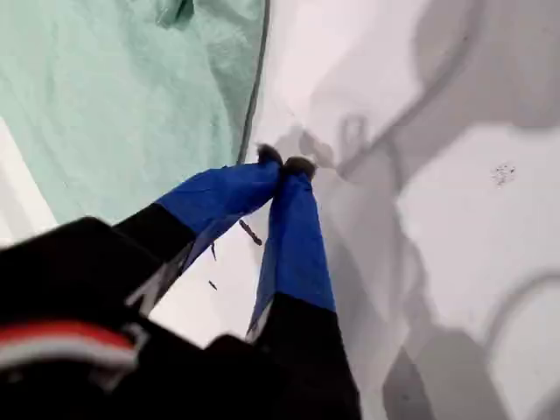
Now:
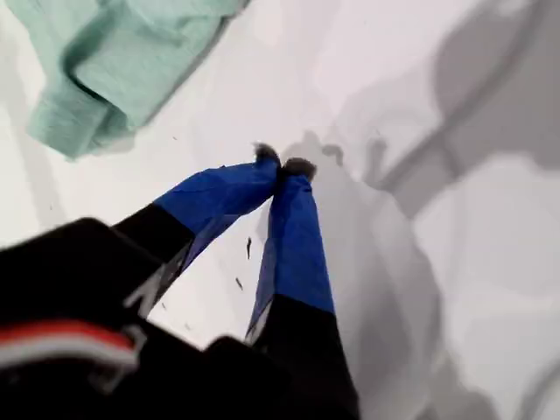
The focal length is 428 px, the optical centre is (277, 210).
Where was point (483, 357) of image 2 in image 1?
[434, 286]
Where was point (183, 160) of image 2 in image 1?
[143, 186]
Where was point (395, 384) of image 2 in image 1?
[368, 338]
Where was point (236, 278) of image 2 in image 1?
[209, 280]
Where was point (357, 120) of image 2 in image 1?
[275, 103]
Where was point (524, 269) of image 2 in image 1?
[444, 191]
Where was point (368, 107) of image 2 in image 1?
[281, 88]
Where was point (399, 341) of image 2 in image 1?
[361, 295]
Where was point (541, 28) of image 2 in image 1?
out of view
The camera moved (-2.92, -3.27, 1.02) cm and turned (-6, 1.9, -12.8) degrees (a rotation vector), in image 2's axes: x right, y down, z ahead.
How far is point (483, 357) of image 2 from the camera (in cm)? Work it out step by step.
Match in image 1: (434, 286)
Lens distortion: small
Corrected for the turn = (434, 286) rotated by (6, -1.9, 12.8) degrees = (401, 271)
Disparity in y = 271 - 357 = -86 px
Pixels from centre = 271 - 210 = 61 px
Depth = (focal length * move down - pixels from centre * move ahead) / disparity = (428 * (-3.27) - 61 * 1.02) / (-86) = (-1399.56 - 62.22) / (-86) = -1461.78 / (-86) = 17.0 cm
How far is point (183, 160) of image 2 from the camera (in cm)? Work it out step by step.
Match in image 1: (143, 186)
Lens distortion: small
Corrected for the turn = (143, 186) rotated by (6, -1.9, 12.8) degrees = (139, 109)
Disparity in y = 109 - 160 = -51 px
Pixels from centre = 109 - 210 = -101 px
Depth = (focal length * move down - pixels from centre * move ahead) / disparity = (428 * (-3.27) - (-101) * 1.02) / (-51) = (-1399.56 - (-103.02)) / (-51) = -1296.54 / (-51) = 25.4 cm
